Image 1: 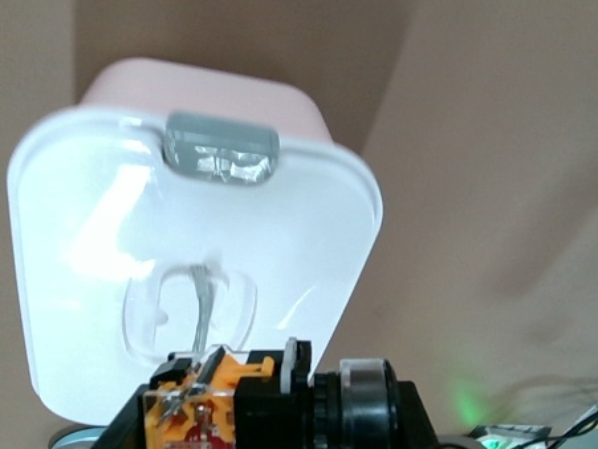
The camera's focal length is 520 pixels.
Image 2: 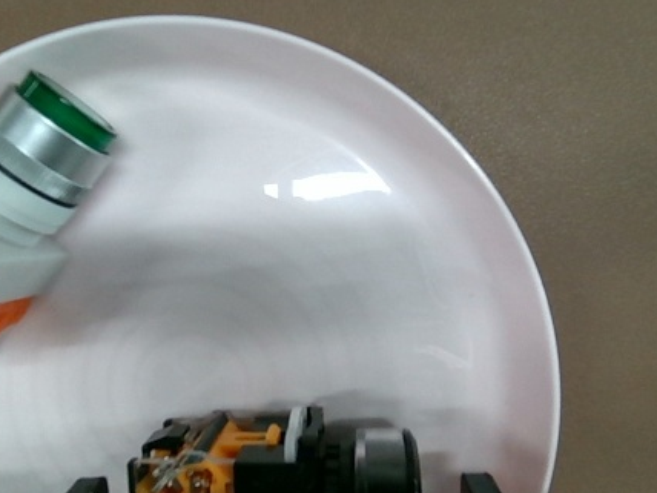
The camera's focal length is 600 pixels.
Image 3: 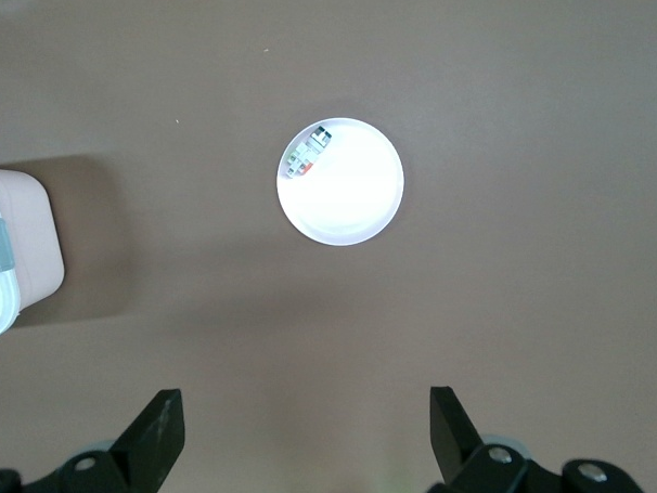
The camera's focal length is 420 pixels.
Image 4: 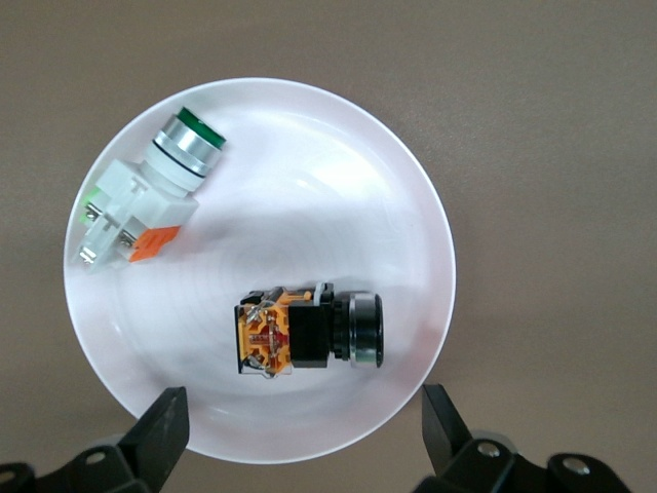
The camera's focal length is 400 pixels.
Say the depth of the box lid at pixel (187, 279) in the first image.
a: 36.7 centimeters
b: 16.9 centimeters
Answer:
a
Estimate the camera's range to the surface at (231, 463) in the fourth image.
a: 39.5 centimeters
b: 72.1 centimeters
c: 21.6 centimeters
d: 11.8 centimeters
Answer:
c
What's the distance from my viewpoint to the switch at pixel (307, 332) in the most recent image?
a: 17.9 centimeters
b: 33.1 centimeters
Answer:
a
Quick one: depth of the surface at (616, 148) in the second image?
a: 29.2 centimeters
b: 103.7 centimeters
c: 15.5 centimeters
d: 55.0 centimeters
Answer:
c
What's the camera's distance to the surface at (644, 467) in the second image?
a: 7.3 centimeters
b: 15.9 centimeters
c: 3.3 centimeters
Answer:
b
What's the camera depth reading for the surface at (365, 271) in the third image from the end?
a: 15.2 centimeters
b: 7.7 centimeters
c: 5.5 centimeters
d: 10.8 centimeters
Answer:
a
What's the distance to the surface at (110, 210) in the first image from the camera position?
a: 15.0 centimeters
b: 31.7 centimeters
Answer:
b
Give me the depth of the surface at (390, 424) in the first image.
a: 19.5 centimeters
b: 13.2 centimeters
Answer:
b
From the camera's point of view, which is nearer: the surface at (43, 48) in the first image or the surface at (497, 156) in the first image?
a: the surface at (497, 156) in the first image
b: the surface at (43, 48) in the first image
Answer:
b
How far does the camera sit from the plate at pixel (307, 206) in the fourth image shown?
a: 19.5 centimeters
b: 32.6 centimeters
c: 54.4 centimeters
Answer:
a
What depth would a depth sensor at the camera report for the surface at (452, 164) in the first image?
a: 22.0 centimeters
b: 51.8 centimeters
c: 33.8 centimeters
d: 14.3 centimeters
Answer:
b
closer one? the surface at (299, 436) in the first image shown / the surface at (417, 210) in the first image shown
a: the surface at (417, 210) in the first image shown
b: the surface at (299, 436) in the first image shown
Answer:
b
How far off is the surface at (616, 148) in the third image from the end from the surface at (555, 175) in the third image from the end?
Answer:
1.7 centimeters
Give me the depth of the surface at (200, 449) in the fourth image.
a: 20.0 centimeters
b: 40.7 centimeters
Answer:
a
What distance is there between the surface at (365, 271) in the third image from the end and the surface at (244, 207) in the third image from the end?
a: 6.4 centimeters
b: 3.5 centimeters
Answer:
b
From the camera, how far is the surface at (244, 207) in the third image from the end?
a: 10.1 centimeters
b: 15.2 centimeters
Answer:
b
